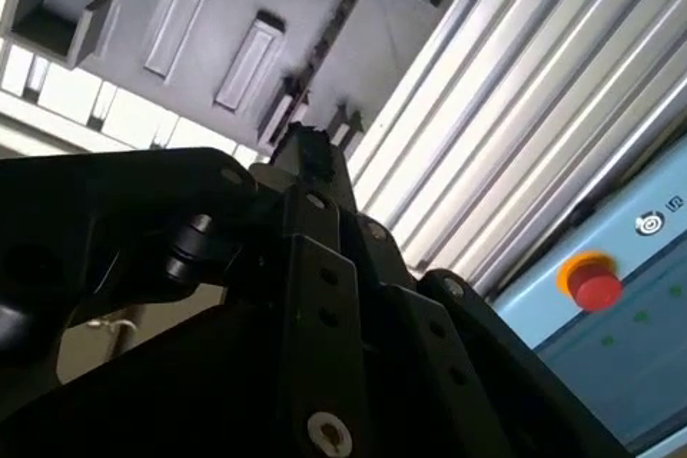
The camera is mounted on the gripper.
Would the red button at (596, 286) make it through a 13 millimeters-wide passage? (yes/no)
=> No
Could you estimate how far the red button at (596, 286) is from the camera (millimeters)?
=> 343 millimeters
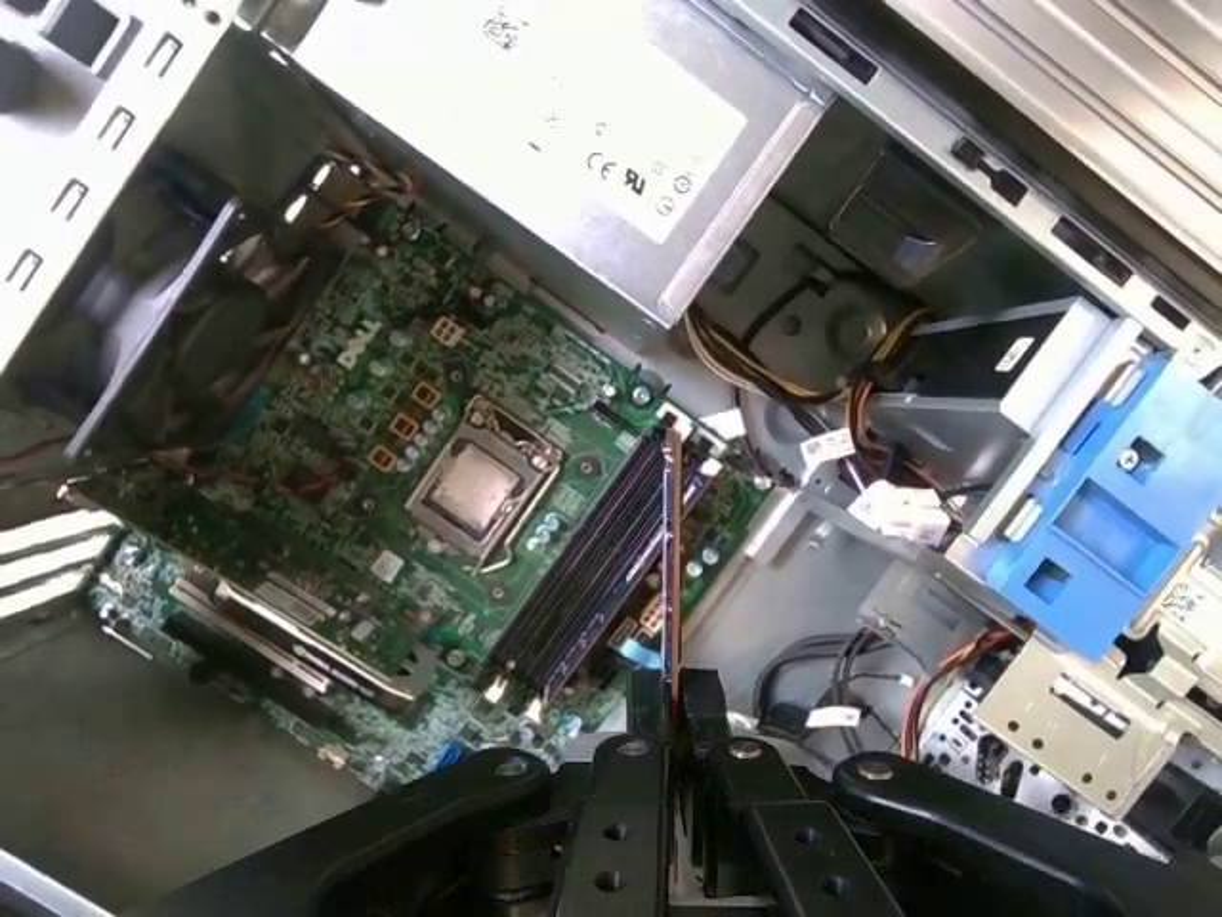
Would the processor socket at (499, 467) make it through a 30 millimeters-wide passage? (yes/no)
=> No
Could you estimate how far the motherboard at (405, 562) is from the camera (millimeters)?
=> 366 millimeters
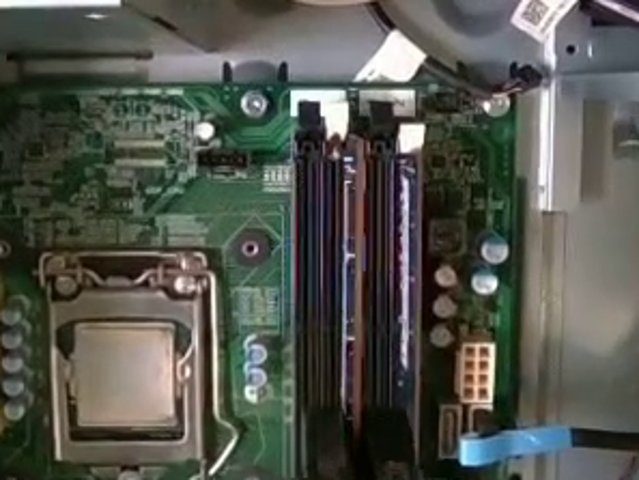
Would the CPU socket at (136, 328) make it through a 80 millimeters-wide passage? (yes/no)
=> Yes
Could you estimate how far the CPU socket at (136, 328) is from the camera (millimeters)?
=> 255 millimeters
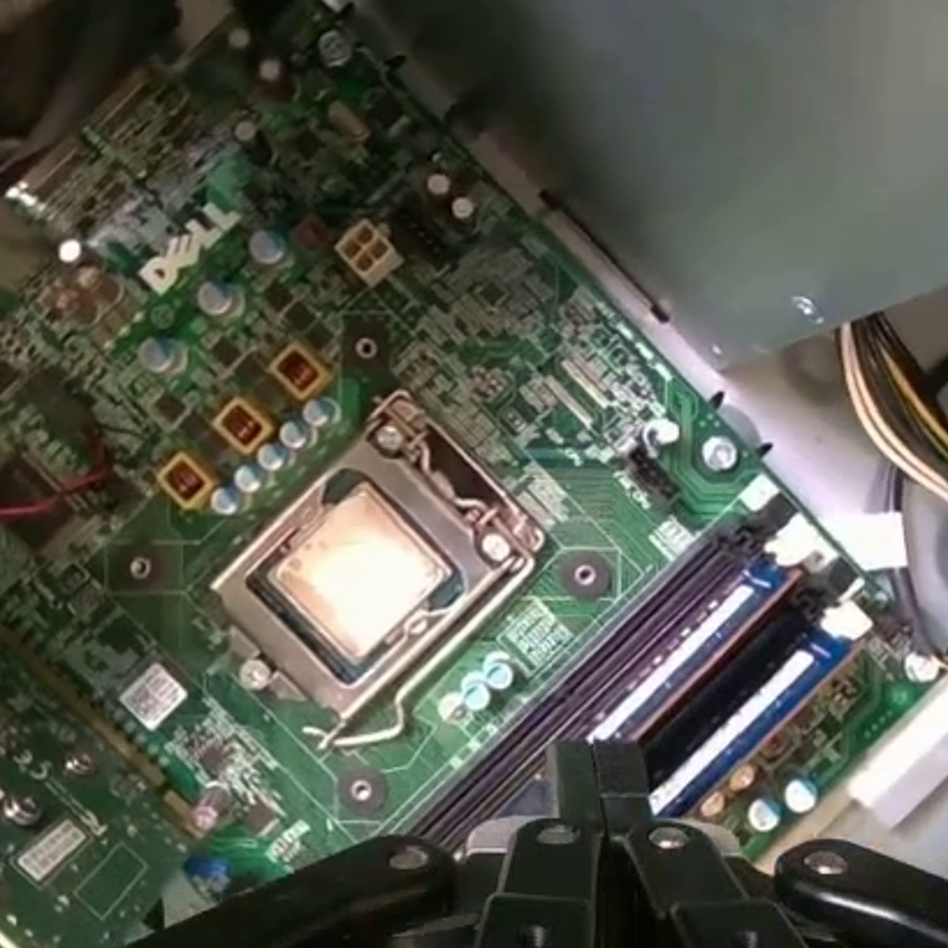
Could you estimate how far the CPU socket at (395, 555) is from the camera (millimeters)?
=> 214 millimeters
